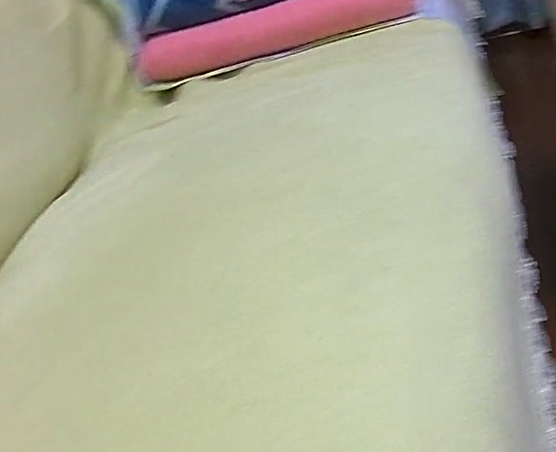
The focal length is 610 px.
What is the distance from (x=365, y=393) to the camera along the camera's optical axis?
0.328 meters

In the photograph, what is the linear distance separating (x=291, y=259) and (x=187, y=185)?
24.1cm

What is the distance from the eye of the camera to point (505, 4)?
68.94 inches

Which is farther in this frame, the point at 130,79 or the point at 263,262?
the point at 130,79

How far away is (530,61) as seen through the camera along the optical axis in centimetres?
160.2

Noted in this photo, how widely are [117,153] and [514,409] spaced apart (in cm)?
73.3

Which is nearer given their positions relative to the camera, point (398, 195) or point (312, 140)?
point (398, 195)

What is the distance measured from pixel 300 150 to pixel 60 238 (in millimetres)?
313

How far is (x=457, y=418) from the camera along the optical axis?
0.967ft

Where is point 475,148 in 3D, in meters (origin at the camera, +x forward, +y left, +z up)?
(0.548, -0.179, 0.075)

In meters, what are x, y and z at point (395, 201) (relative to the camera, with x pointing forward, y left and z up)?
(0.479, -0.091, 0.020)

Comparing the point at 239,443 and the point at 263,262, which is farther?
the point at 263,262

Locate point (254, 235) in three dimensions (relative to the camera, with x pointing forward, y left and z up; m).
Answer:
(0.513, 0.020, -0.008)

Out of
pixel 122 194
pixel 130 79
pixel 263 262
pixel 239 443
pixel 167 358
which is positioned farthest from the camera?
pixel 130 79

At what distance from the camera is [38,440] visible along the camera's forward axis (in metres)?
0.412

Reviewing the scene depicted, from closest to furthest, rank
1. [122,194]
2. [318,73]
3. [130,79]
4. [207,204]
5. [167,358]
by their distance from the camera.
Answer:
1. [167,358]
2. [207,204]
3. [122,194]
4. [318,73]
5. [130,79]

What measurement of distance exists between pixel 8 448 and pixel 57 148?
0.566 metres

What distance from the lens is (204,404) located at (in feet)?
1.211

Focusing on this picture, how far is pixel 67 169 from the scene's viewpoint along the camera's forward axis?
91.2 centimetres

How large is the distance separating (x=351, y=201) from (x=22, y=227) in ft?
1.610

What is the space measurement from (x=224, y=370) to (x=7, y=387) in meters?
0.235

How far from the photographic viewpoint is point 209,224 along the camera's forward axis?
1.855 ft

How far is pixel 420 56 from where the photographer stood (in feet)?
2.521
